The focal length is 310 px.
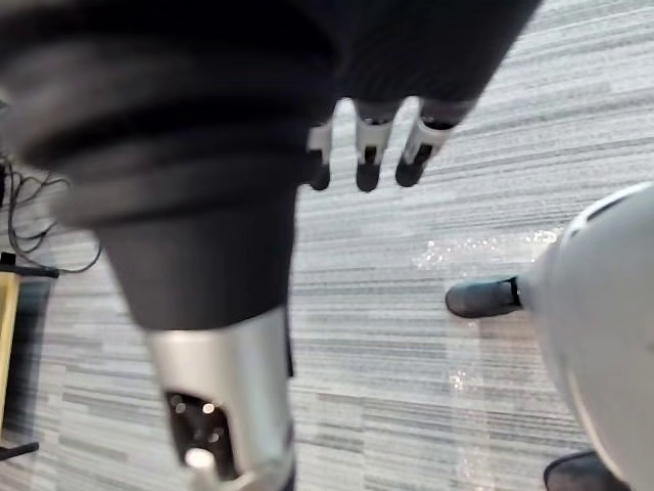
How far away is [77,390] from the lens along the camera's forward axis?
0.940 m

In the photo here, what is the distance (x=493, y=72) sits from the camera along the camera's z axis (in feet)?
0.263

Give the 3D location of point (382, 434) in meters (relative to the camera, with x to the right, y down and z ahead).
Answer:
(0.123, 0.339, 0.583)

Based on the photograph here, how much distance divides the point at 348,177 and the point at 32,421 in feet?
4.264

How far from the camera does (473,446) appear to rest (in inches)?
20.66

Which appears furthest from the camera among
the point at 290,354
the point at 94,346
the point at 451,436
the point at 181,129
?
the point at 94,346

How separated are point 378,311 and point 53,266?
1.224m

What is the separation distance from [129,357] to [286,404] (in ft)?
3.326

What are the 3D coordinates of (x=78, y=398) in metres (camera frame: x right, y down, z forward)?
(-0.740, 0.436, 0.933)

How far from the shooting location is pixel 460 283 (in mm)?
569

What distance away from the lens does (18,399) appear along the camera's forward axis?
1052 mm

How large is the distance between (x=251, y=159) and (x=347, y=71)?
35 millimetres

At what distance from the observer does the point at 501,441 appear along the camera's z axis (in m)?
0.511

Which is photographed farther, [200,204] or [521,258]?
[521,258]

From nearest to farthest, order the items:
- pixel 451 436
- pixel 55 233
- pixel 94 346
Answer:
pixel 451 436, pixel 94 346, pixel 55 233

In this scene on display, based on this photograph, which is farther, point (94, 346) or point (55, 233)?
point (55, 233)

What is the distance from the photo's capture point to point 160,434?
2.575 ft

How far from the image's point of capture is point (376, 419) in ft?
1.941

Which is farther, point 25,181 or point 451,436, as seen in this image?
point 25,181

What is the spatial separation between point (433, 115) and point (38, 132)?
0.339 feet

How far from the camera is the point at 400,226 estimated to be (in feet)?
2.092

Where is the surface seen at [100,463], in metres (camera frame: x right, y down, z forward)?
(-0.611, 0.581, 0.846)

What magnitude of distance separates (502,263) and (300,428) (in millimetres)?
517
